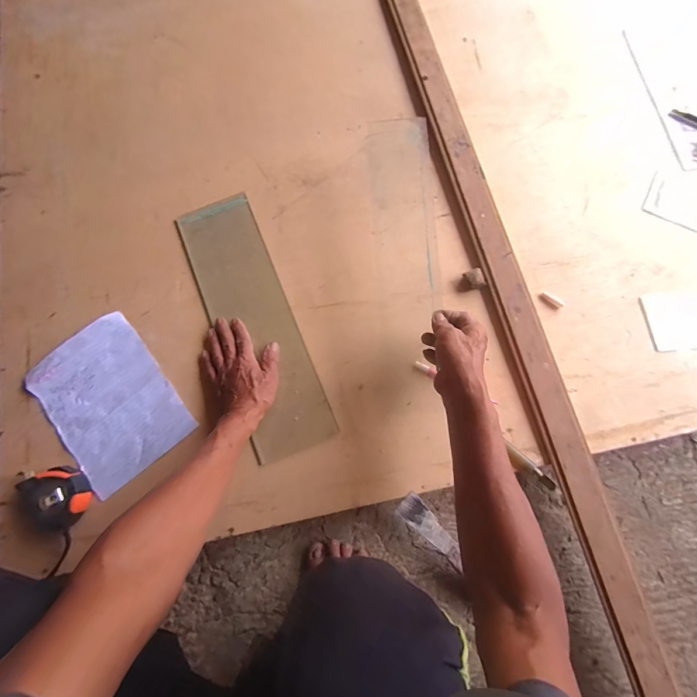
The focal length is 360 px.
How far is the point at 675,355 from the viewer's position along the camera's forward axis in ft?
1.84

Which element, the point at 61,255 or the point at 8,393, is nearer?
the point at 8,393

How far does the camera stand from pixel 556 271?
0.60 m

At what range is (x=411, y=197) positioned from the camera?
632 mm

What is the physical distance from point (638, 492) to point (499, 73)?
0.78 m

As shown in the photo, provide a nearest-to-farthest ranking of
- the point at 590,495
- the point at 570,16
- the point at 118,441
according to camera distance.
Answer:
the point at 590,495 → the point at 118,441 → the point at 570,16

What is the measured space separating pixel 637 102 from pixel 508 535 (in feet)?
2.64

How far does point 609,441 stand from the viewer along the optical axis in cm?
53.5

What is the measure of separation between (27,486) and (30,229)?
0.44 meters

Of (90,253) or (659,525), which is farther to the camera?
(90,253)

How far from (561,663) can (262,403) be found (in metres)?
0.41

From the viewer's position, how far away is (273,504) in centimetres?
53.1

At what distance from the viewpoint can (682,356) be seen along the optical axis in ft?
1.83

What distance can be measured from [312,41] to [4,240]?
2.216 feet

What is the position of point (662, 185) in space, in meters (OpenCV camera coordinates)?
(0.544, -0.282, 0.630)

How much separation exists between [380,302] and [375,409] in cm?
17.6

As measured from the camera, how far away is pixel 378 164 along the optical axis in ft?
2.04

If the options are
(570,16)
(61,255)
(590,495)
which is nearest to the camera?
(590,495)

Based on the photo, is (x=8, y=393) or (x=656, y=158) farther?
(x=656, y=158)

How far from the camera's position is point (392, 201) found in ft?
2.08

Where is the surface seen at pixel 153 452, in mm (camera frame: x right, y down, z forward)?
(-296, 158, 551)

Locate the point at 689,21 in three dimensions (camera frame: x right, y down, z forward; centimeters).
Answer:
(66.7, -63.8, 71.1)

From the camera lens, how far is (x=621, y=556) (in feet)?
1.59
